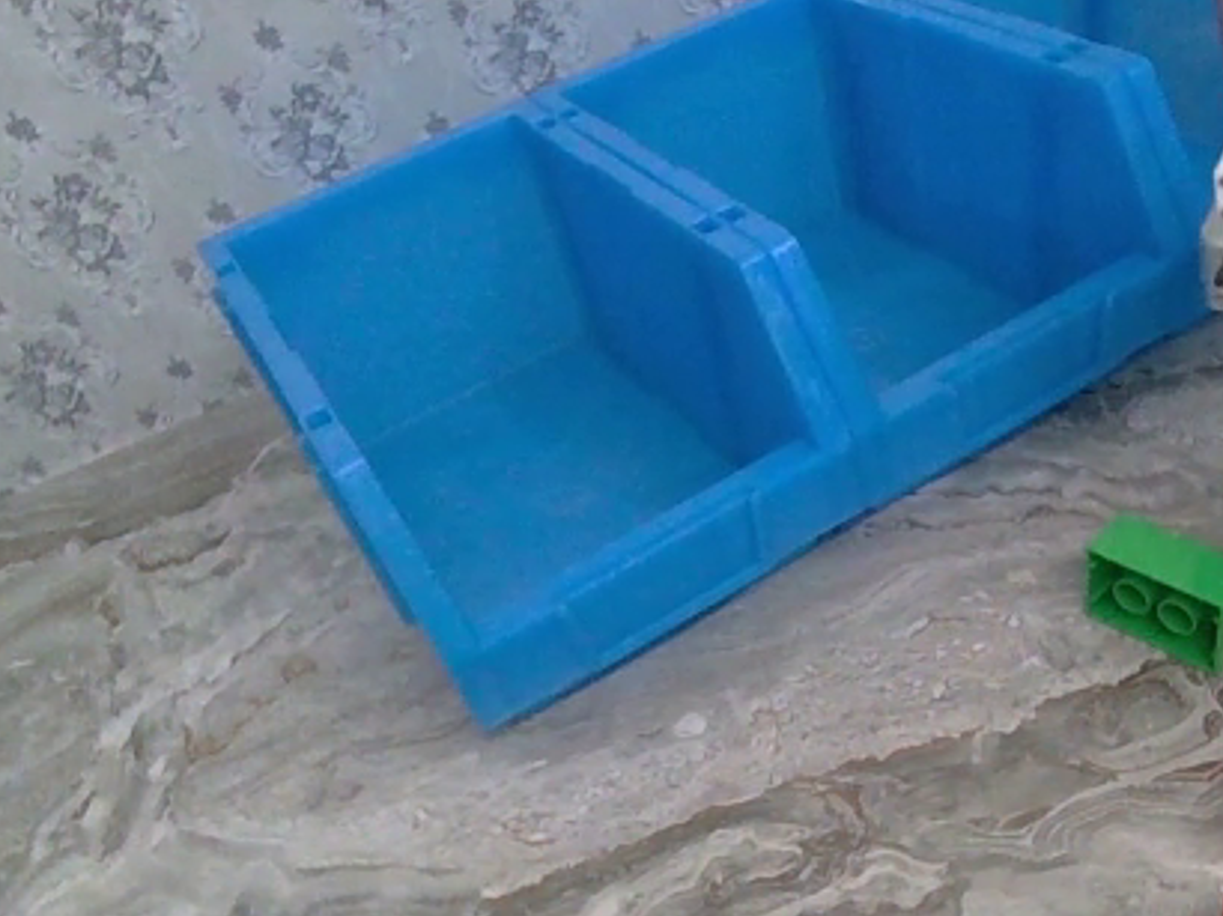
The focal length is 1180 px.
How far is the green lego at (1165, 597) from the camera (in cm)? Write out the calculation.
Actual size ≈ 3.5 cm
Edges: (1148, 640), (1189, 541)
Apparent size = √((1189 − 1148)² + (640 − 541)²) = 107 px
Distance from the camera = focal length × actual size ÷ apparent size = 1180 × 3.5 ÷ 107 = 38.6 cm
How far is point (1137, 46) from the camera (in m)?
0.586
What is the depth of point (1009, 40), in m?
0.449
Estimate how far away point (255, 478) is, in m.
0.551
